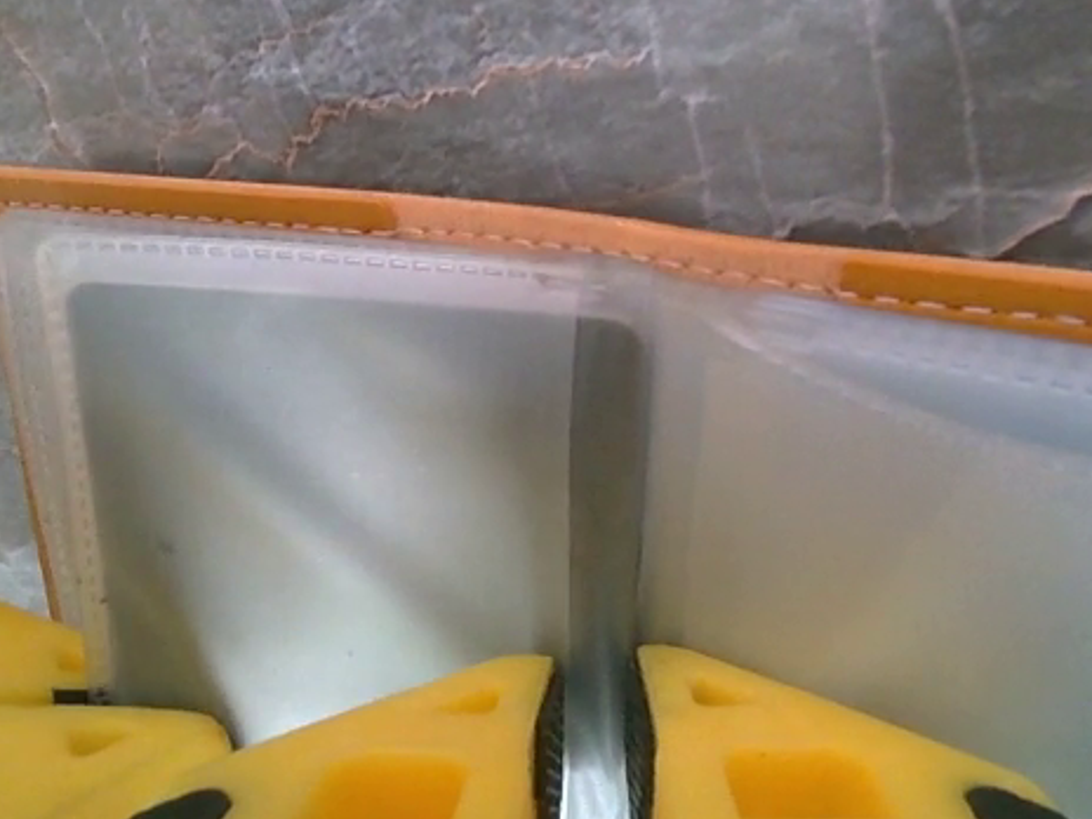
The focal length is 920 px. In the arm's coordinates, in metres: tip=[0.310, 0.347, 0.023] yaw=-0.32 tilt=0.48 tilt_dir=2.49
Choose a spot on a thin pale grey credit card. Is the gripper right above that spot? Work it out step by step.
Thin pale grey credit card: at (606, 493)
Spot straight below the gripper: (596, 686)
Offset right in the picture ≈ 0.002 m
Offset up in the picture ≈ 0.023 m
Picture right, in the arm's axes = (cos(yaw), sin(yaw)) = (cos(-0.32), sin(-0.32)) = (0.949, -0.315)
Picture up, in the arm's axes = (-sin(yaw), cos(yaw)) = (0.315, 0.949)
Move = offset right · picture right + offset up · picture up = 0.002 · (0.949, -0.315) + 0.023 · (0.315, 0.949) = (0.009, 0.021) m
New position = tip + move = (0.310, 0.347) + (0.009, 0.021) = (0.319, 0.368) m
Distance to move = √(0.009² + 0.021²) = 0.023 m
Lined up (within 0.02 m)? 0.023 ≥ 0.02, so no
